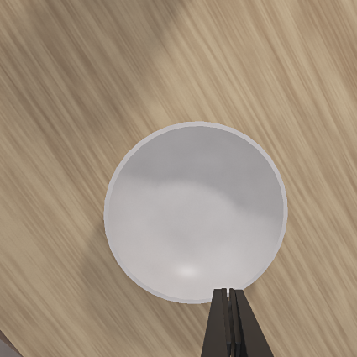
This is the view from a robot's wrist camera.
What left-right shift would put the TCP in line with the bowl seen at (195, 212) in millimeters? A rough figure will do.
17 to the left
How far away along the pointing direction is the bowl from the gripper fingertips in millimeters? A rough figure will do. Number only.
125
